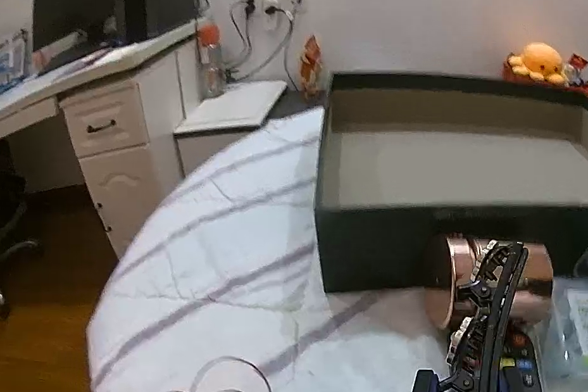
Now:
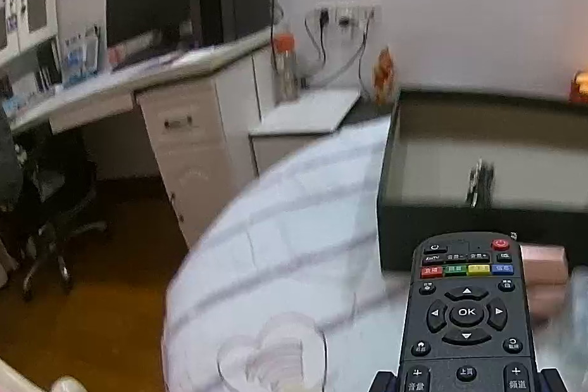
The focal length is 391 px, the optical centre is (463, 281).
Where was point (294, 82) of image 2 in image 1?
[218, 76]
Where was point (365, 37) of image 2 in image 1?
[292, 24]
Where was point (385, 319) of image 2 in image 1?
[336, 352]
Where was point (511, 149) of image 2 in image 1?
[454, 136]
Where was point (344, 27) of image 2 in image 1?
[270, 16]
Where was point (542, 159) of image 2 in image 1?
[490, 147]
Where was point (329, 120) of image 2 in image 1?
[255, 113]
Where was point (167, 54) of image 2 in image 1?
[90, 54]
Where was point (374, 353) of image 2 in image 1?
out of view
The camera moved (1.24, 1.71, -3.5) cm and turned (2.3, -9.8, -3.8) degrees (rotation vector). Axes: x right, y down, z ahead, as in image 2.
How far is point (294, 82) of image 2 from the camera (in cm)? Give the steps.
Same point in image 1: (218, 76)
Lens distortion: too large to triangulate
Depth by eye ≈ 120.0 cm
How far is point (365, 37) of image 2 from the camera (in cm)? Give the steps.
Same point in image 1: (292, 24)
Lens distortion: too large to triangulate
Depth by eye ≈ 119.6 cm
